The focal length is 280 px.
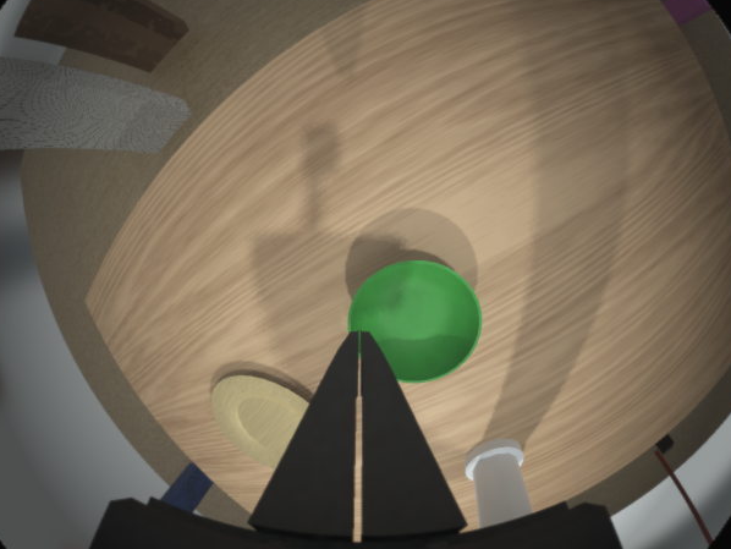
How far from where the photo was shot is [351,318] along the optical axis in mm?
259

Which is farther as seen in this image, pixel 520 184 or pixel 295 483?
pixel 520 184

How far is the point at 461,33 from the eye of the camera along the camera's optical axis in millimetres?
201

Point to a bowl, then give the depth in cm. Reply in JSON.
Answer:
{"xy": [418, 318], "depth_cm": 28.1}

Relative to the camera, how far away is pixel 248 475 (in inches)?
16.62

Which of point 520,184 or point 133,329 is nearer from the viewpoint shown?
point 520,184

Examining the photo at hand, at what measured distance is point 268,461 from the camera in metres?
0.376

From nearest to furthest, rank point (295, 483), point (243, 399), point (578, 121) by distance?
point (295, 483)
point (578, 121)
point (243, 399)

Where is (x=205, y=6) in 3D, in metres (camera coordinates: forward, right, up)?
(0.950, -1.001, 1.724)

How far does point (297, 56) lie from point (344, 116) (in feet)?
0.322

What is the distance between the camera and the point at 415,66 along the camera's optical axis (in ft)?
0.723

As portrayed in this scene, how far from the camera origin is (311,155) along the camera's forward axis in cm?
25.9

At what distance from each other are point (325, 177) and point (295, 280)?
11.4 cm

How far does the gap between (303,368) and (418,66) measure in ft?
1.199

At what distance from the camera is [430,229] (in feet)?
0.855

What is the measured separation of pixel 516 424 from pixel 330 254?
333 mm

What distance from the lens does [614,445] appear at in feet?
0.951

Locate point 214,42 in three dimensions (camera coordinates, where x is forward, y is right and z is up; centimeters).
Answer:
(102.4, -85.8, 134.8)

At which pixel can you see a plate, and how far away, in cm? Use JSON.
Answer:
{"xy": [257, 416], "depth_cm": 35.8}
